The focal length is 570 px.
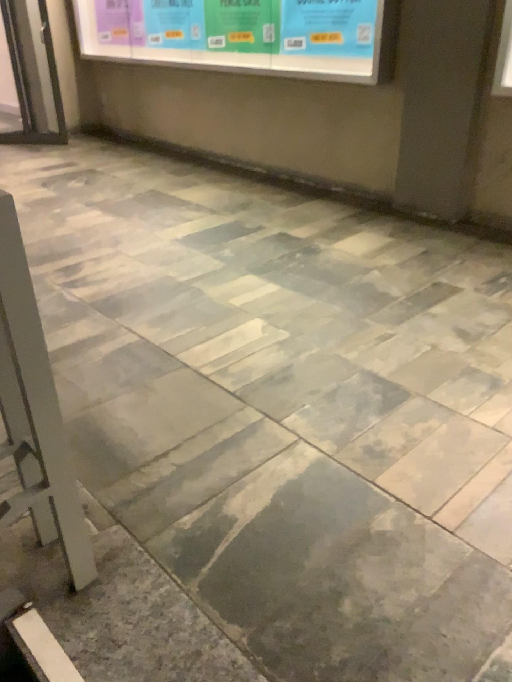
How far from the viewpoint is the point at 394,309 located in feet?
8.12

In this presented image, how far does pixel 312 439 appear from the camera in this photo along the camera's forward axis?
1740 millimetres

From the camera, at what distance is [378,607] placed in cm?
124

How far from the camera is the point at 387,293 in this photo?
2.61m

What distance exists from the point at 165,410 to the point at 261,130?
10.8ft

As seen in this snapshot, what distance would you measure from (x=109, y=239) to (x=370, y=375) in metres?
1.91

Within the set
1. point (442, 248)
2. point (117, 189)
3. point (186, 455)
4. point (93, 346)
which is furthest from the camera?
point (117, 189)

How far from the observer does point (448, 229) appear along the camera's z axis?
3.45 meters

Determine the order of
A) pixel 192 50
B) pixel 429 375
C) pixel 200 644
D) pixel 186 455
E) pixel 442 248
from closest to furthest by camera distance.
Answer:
pixel 200 644
pixel 186 455
pixel 429 375
pixel 442 248
pixel 192 50

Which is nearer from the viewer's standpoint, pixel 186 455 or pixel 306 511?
pixel 306 511

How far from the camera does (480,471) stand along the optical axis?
5.24 feet

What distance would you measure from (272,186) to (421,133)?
1218 mm

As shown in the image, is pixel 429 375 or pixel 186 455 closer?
pixel 186 455

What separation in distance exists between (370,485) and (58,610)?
2.73 ft

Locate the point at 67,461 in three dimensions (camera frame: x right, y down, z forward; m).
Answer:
(-0.38, 0.26, 1.15)

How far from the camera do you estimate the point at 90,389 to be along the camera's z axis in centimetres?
199

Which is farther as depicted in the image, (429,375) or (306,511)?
(429,375)

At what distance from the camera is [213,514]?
1487 mm

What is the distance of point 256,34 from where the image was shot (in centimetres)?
428

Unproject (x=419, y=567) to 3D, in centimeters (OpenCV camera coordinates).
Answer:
(38, 54, 133)

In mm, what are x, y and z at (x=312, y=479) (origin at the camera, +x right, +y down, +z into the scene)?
(159, 407, 1593)

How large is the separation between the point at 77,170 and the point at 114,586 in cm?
411

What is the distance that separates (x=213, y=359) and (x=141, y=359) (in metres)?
0.27
